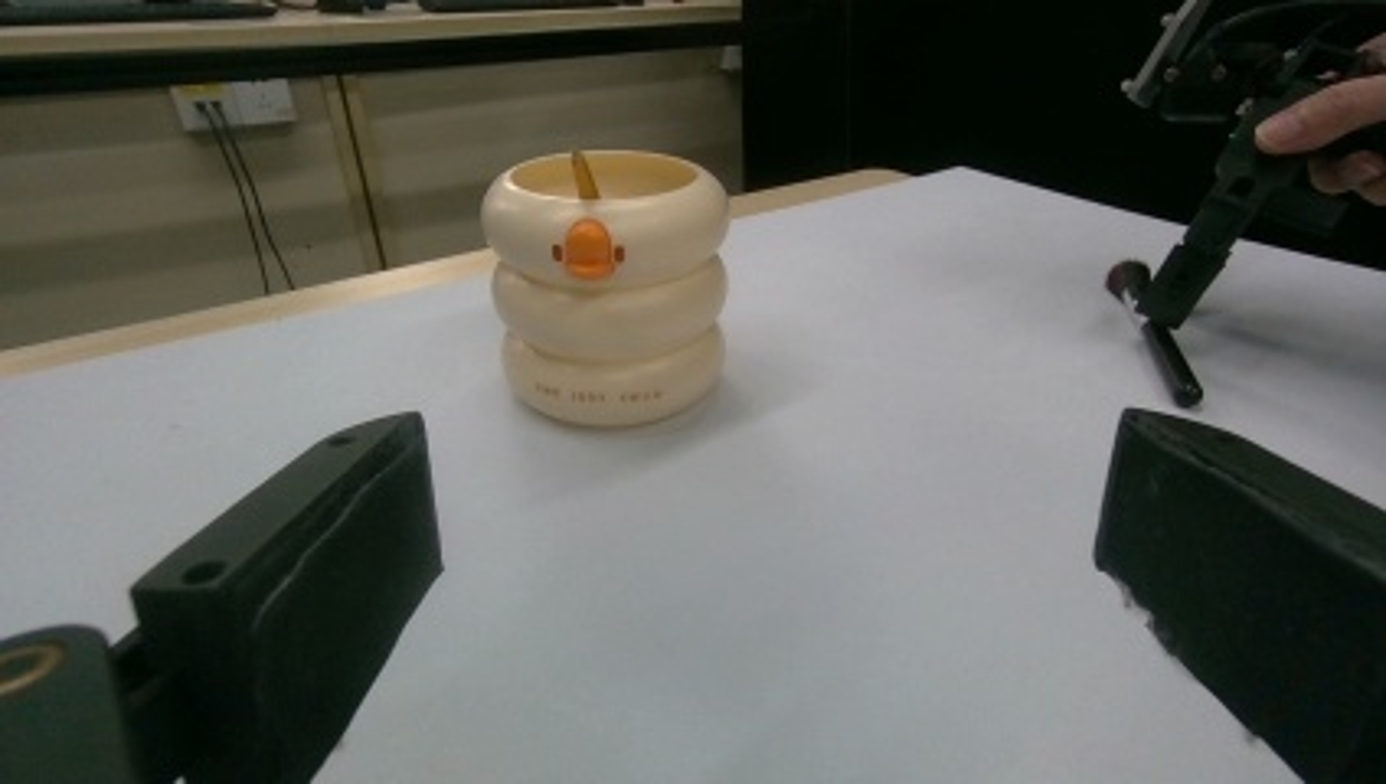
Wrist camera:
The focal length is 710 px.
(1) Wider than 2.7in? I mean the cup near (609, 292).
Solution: Yes.
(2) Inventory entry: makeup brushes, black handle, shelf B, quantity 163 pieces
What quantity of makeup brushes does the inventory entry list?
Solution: 163 pieces
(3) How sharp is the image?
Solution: The image is somewhat soft and grainy, with fine details such as small lettering hard to read.
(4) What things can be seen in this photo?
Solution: Ringed cream cup, brush, grippers, hand, table, wall sockets, cables
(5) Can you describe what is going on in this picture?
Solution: A cream cup with a duck-like face stands on a white-topped table while a hand holds a black gripper over a small brush at the right.
